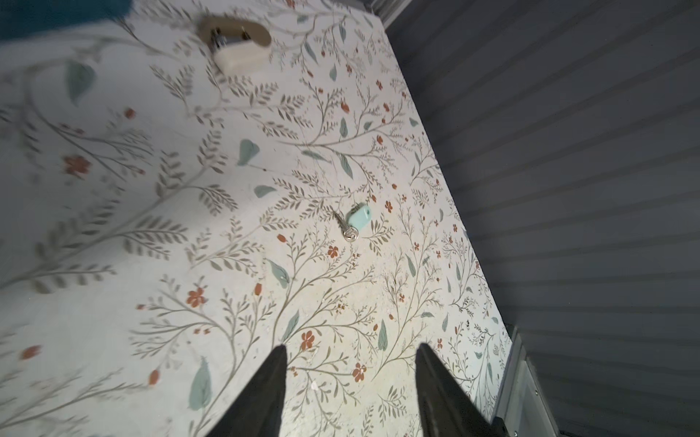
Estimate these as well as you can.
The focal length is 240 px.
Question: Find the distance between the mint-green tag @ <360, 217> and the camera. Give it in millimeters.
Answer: 320 millimeters

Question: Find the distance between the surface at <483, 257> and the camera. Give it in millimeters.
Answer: 571 millimeters

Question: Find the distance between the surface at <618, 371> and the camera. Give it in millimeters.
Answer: 471 millimeters

